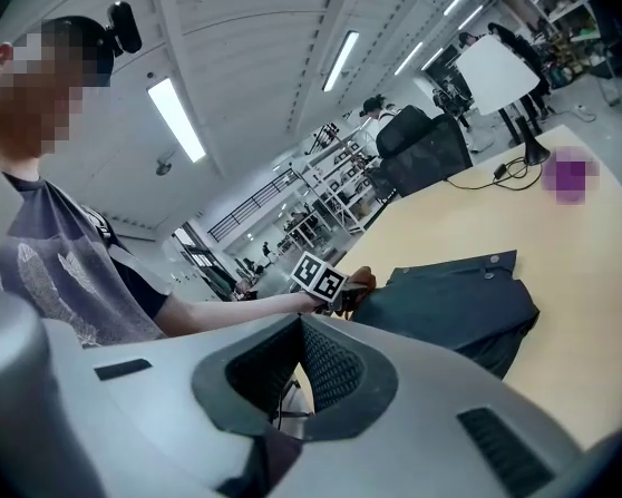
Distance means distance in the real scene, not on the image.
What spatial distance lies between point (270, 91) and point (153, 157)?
1.955m

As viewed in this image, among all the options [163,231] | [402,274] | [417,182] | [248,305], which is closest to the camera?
[248,305]

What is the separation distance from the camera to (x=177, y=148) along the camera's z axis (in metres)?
1.661

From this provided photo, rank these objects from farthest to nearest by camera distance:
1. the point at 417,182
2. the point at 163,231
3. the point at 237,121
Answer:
the point at 163,231, the point at 237,121, the point at 417,182

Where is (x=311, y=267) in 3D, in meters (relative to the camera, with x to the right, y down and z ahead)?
(0.001, 0.038, 0.334)

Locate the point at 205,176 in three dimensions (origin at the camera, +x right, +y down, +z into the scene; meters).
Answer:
(-1.972, -1.335, 2.645)

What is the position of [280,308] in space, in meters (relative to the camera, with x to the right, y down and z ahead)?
(-0.062, 0.122, 0.334)

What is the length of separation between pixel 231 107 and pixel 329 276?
2695 millimetres

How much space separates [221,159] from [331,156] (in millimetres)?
2284

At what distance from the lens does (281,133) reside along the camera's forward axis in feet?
10.400

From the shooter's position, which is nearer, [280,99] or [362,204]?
[280,99]

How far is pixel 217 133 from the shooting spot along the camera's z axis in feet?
6.489

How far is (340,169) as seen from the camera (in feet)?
11.105

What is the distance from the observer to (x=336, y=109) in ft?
11.126

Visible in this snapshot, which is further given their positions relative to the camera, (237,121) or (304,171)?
(304,171)

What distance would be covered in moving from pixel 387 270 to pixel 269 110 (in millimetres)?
3162

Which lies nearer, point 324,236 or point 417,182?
point 417,182

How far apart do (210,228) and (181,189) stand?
4.162 feet

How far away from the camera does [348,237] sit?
3787mm

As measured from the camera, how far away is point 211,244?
3592 mm

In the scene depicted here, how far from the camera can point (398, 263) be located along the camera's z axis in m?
0.514

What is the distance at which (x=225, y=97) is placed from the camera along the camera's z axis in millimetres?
1515

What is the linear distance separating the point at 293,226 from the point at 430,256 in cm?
340.4
